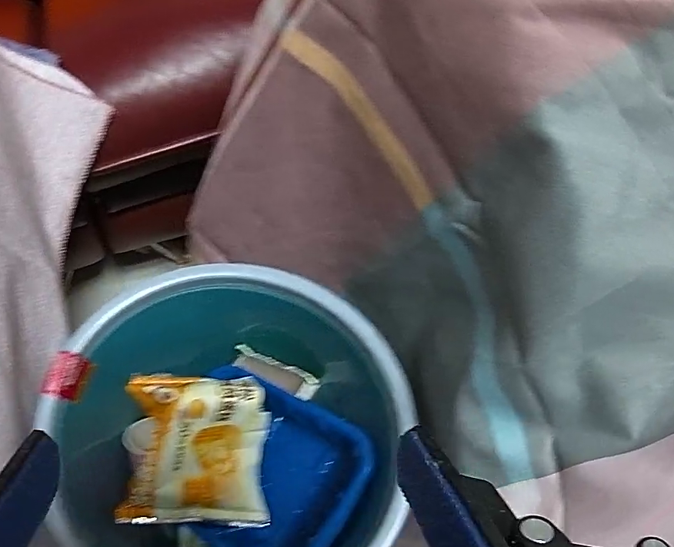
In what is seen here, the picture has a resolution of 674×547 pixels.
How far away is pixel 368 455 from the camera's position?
11.46 inches

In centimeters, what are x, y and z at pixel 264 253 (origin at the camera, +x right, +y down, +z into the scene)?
(-5.6, -1.6, 36.1)

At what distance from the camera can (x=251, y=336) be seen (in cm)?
37.1

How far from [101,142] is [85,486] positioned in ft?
1.13

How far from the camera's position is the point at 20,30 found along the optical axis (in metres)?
0.47

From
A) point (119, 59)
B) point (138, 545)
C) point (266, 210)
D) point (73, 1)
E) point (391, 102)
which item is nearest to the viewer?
point (391, 102)

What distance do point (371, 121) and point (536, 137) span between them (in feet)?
0.34

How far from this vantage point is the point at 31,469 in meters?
0.08

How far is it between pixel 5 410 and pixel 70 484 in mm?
63

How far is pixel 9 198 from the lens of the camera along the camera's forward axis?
0.947ft

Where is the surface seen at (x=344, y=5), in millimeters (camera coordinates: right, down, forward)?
(11, -148, 233)

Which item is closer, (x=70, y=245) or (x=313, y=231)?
(x=313, y=231)

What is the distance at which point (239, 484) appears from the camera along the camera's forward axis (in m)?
0.31

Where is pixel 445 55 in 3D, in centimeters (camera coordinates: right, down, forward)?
(5.5, -10.1, 20.2)

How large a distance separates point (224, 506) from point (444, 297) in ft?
0.68

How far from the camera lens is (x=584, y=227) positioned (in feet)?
0.58

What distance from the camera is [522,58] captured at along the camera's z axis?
17.5cm

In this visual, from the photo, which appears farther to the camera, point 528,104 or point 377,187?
point 377,187

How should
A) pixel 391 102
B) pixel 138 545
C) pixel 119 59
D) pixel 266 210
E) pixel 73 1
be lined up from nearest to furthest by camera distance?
1. pixel 391 102
2. pixel 138 545
3. pixel 266 210
4. pixel 119 59
5. pixel 73 1

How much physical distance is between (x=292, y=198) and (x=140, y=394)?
16.9 centimetres

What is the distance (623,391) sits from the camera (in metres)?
0.18

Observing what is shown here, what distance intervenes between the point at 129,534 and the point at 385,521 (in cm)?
17.3
